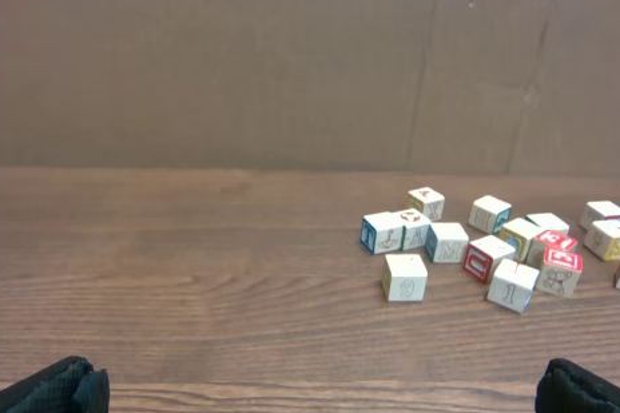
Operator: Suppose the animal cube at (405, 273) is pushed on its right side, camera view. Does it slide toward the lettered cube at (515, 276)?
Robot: no
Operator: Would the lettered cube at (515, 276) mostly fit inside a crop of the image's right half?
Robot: yes
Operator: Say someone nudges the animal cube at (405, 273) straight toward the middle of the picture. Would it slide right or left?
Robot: left
